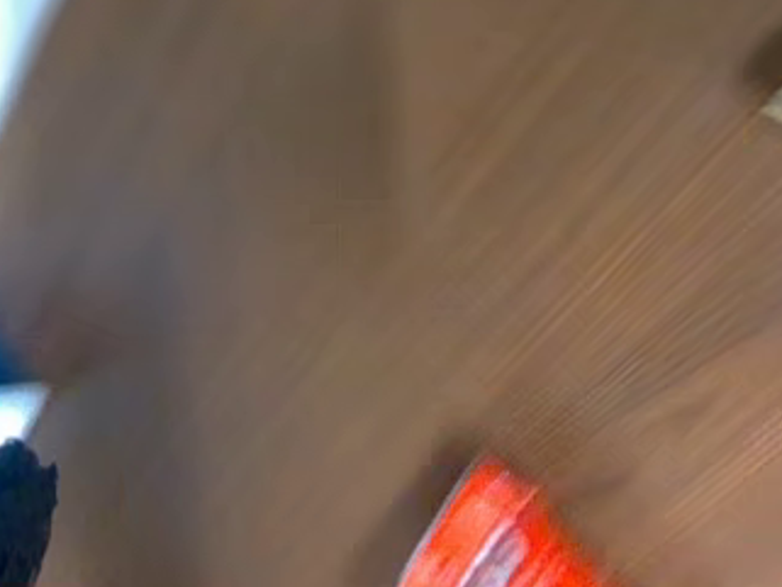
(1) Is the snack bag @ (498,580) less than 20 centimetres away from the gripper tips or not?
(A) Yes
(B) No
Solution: B
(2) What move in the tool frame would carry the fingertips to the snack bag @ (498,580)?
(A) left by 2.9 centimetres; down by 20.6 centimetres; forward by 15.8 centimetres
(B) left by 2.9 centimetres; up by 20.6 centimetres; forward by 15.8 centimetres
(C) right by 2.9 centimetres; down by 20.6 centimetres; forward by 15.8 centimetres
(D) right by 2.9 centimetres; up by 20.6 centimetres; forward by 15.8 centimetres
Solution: C
